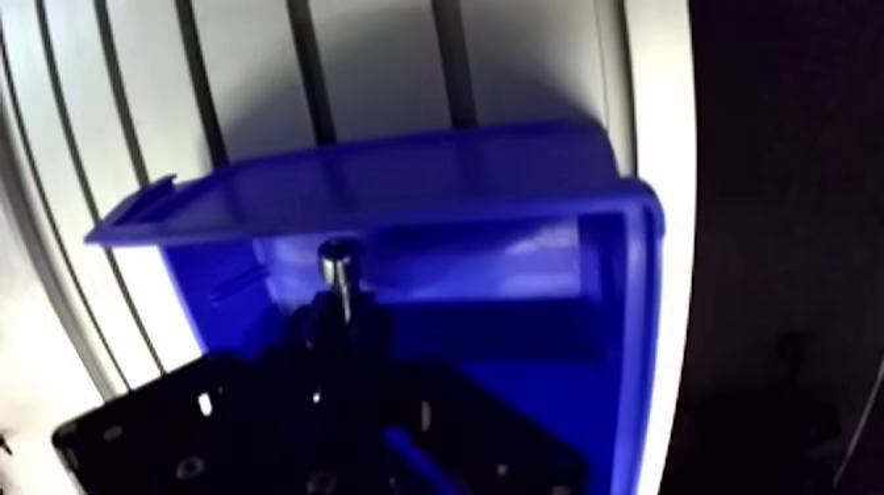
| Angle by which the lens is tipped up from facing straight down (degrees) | 29 |
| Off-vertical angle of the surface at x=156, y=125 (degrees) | 90 |
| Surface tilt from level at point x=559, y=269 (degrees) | 3 |
